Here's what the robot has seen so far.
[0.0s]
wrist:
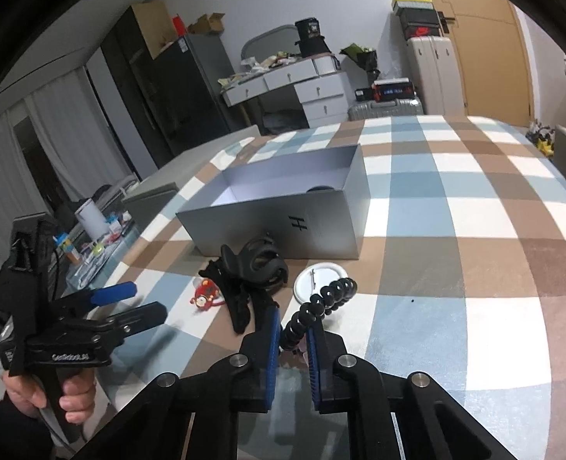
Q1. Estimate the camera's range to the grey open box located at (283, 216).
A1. roughly 186 mm

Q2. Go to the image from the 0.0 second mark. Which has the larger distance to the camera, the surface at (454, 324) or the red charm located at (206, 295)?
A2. the red charm located at (206, 295)

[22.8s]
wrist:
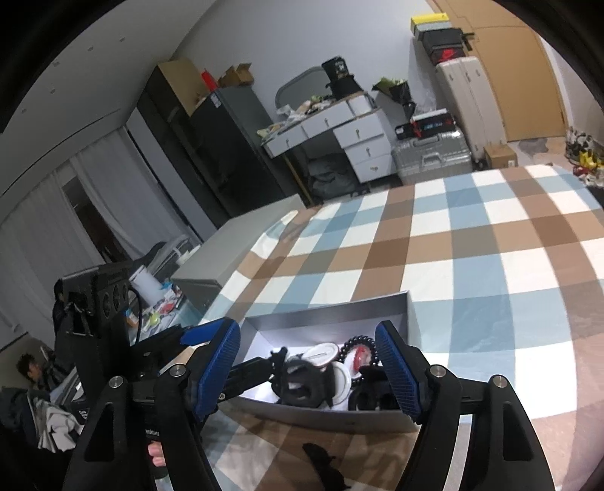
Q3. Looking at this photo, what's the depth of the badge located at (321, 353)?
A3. roughly 226 mm

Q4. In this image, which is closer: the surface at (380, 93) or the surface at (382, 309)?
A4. the surface at (382, 309)

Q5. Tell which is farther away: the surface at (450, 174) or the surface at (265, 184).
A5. the surface at (265, 184)

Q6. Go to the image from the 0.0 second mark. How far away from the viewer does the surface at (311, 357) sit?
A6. roughly 80 mm

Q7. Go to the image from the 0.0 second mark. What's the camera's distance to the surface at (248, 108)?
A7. roughly 2011 mm

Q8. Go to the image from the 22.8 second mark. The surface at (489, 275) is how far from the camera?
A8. roughly 196 mm

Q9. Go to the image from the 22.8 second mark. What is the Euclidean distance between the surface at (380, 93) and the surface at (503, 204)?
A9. roughly 1724 mm

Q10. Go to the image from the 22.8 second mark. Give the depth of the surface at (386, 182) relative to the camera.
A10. roughly 1607 mm

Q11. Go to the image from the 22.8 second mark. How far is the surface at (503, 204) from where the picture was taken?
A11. roughly 254 mm

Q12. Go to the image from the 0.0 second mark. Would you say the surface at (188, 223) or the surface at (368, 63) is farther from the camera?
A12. the surface at (368, 63)

